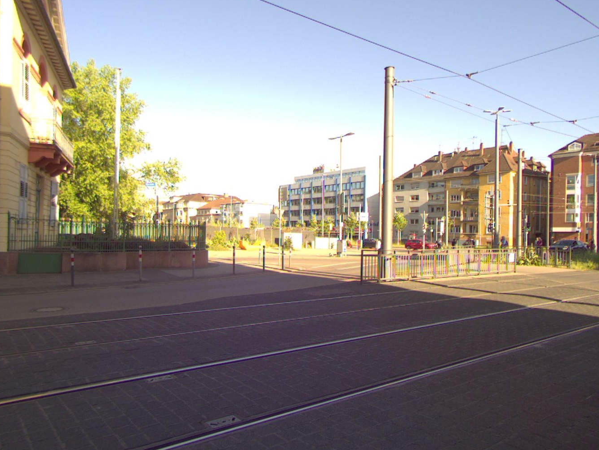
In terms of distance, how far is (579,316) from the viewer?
832 centimetres

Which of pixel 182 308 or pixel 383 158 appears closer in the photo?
pixel 182 308

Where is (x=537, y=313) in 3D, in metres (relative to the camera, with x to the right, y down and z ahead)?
(4.27, 1.54, 8.41)

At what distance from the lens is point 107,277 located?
12.7 m

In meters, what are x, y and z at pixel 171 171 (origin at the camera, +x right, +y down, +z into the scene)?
(-18.07, -7.26, 61.10)

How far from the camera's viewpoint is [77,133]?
58.8 m

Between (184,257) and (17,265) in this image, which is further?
(184,257)

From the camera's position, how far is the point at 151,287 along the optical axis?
11048 mm

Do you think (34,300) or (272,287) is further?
(272,287)

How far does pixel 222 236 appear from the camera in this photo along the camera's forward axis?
44719 millimetres

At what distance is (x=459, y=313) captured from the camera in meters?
8.21

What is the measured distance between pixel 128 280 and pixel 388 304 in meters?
7.59

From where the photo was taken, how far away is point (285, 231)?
5549 cm

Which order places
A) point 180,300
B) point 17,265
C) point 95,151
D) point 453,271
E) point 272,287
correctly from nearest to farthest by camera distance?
point 180,300
point 272,287
point 17,265
point 453,271
point 95,151

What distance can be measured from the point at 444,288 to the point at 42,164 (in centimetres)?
1672

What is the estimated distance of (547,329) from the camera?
7.11 metres

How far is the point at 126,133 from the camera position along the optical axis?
49.9 metres

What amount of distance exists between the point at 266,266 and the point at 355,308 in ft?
33.2

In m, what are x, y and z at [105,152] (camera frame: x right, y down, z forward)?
(-22.31, -7.96, 49.05)

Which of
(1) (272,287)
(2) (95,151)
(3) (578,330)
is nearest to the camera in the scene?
(3) (578,330)

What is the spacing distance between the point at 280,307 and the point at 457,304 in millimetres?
3508

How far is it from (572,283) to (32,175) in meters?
19.1

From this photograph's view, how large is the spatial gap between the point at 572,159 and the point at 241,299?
90950 millimetres
